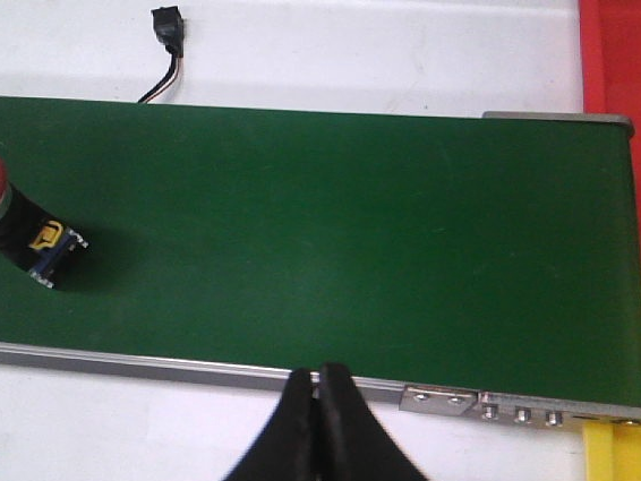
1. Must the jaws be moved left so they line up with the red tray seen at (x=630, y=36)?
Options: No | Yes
No
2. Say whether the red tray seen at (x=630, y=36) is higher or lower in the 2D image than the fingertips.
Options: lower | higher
higher
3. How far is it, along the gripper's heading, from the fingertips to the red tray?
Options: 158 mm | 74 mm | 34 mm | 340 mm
340 mm
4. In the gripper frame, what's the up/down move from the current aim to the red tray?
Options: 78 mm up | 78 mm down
78 mm up
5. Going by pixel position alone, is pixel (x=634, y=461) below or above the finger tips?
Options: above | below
below
